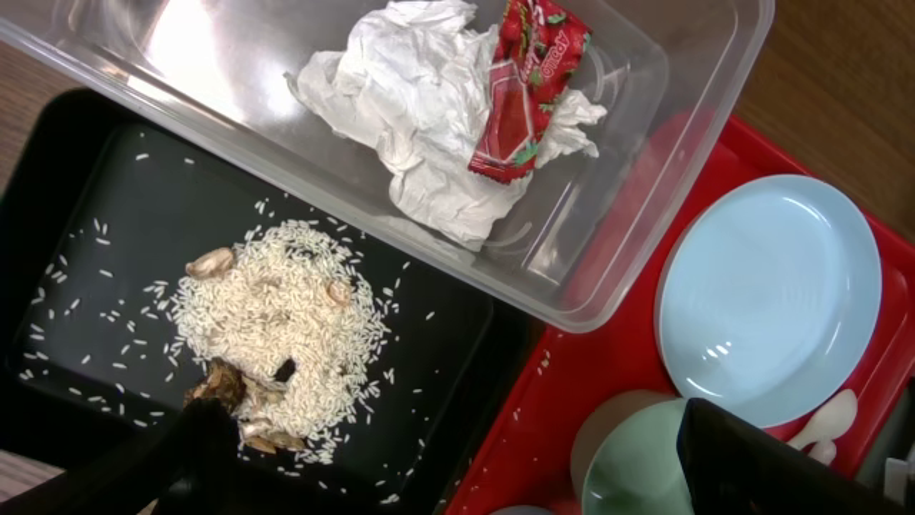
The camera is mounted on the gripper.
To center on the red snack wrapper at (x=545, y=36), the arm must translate right.
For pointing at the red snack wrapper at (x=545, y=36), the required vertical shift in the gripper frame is up.
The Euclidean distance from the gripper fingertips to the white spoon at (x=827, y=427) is 16.3 inches.
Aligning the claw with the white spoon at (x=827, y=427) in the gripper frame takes 11.6 inches right and 8.3 inches down.
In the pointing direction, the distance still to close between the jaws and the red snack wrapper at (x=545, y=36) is 9.1 inches.
